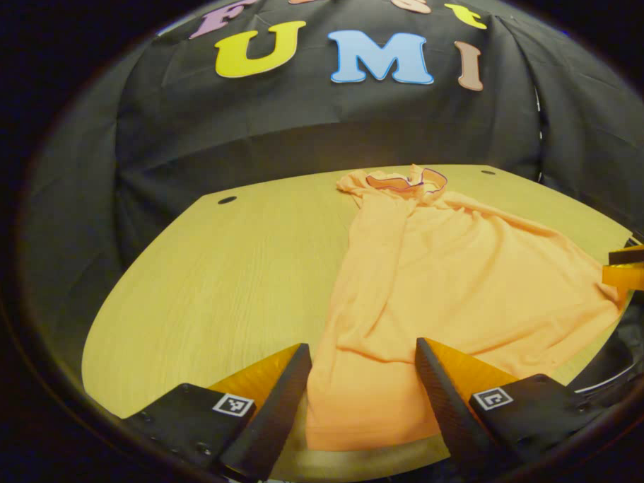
Between the orange shirt at (458, 284) and the wooden table at (224, 270), the one that comes first in depth is the orange shirt.
The spot at (479, 177) lies at roughly 59.8 centimetres from the camera.
As for the spot at (447, 309) and the spot at (264, 92), the farther away is the spot at (264, 92).
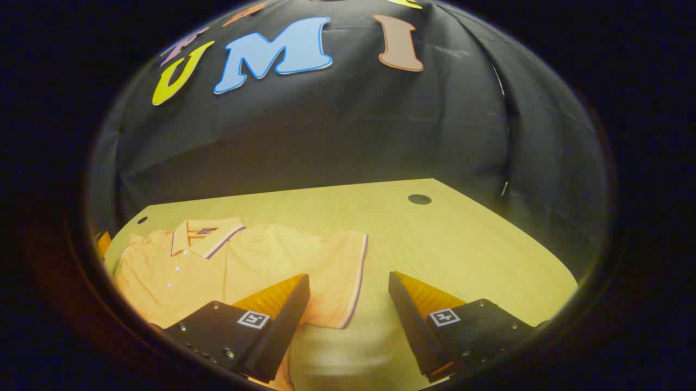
Between the spot at (367, 320) and the shirt at (217, 266), the one that comes first in depth is the spot at (367, 320).
The spot at (294, 272) lies at roughly 18.5 centimetres from the camera.
As for the spot at (461, 218) and the spot at (349, 147), the farther away is the spot at (349, 147).
